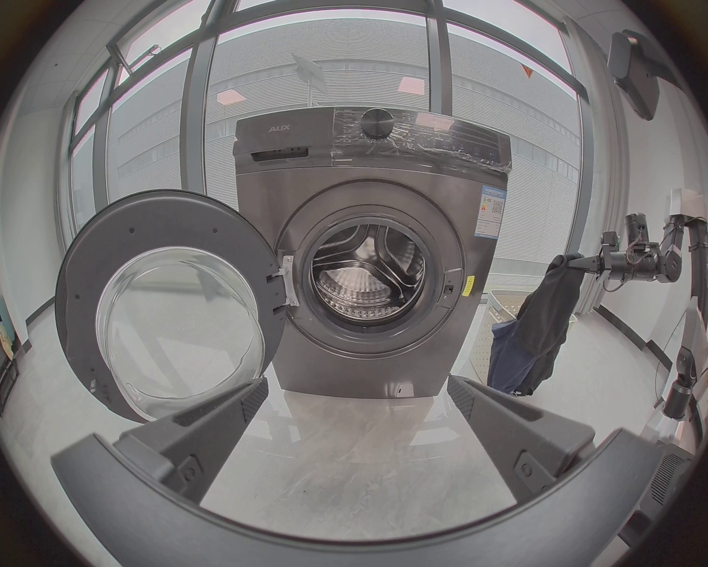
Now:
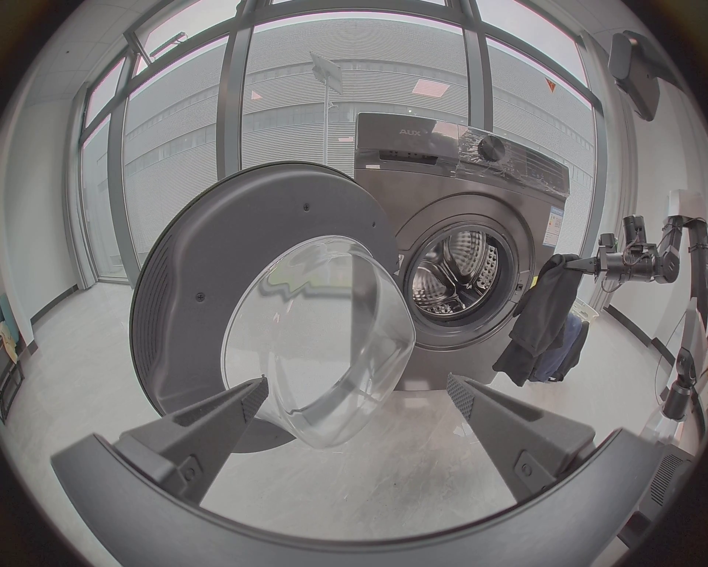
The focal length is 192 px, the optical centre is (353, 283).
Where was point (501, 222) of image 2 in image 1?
[407, 211]
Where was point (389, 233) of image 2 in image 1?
[247, 236]
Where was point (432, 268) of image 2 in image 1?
[369, 268]
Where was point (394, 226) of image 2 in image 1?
[277, 227]
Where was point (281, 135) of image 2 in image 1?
hidden
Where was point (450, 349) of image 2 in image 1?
[372, 357]
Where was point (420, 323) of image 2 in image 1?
[329, 328]
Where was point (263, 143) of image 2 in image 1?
[223, 149]
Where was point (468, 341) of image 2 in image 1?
[393, 350]
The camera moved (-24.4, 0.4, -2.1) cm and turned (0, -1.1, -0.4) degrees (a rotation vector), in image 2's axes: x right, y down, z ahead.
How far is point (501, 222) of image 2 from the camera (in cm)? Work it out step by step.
Match in image 1: (407, 211)
Lens distortion: too large to triangulate
Depth by eye ≈ 38.4 cm
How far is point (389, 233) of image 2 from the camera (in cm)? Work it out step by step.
Match in image 1: (247, 236)
Lens distortion: too large to triangulate
Depth by eye ≈ 32.9 cm
